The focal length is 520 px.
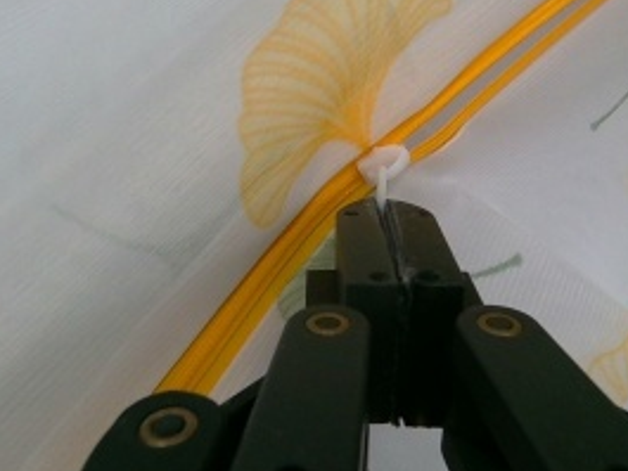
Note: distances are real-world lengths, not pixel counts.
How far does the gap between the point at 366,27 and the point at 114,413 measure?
3.81 inches

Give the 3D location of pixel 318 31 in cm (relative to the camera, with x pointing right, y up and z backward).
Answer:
(0.1, 4.5, -11.3)

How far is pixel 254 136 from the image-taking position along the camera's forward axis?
4.09 inches

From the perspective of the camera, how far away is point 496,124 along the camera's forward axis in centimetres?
13.9

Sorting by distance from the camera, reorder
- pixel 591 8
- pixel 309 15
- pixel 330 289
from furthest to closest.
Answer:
pixel 591 8
pixel 309 15
pixel 330 289

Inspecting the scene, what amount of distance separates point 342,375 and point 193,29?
0.335ft

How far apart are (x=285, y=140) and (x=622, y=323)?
4.67 inches

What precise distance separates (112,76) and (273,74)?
43 millimetres

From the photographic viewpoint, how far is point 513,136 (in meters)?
0.142

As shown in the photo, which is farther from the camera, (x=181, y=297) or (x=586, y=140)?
(x=586, y=140)

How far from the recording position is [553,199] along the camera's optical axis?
148 millimetres

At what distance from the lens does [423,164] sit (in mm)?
128

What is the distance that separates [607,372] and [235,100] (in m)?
0.131

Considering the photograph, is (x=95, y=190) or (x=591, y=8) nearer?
(x=95, y=190)

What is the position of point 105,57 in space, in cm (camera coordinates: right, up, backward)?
(-5.0, 4.2, -12.4)

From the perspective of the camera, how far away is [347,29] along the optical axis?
11.4 cm

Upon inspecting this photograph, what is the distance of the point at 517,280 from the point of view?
5.38 inches

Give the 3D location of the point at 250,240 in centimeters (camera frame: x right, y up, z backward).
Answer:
(-1.3, -0.1, -10.7)

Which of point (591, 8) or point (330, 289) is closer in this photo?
point (330, 289)

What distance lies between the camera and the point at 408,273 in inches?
3.27

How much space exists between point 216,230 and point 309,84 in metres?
0.037

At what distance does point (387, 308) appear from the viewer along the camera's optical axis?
0.081 meters

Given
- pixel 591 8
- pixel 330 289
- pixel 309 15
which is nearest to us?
pixel 330 289
